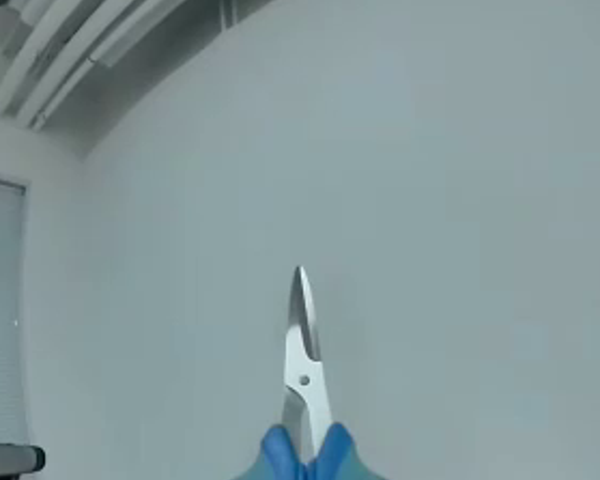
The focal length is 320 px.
**Question:** Find the distance between the surface at column 44, row 196 and the camera. Use a full sentence.
**Answer:** Looking through the camera, the surface at column 44, row 196 is about 143.9 cm away.

**Question:** Along the viewing direction, how far away is the surface at column 100, row 102? Use a full sentence.
**Answer:** The camera is separated from the surface at column 100, row 102 by 178.5 cm.

**Question:** Which is at a greater distance from the camera, the surface at column 136, row 431 or the surface at column 484, row 323? Use a full sentence.
**Answer:** Looking at the surface at column 136, row 431 and the surface at column 484, row 323, the one further back is the surface at column 136, row 431.

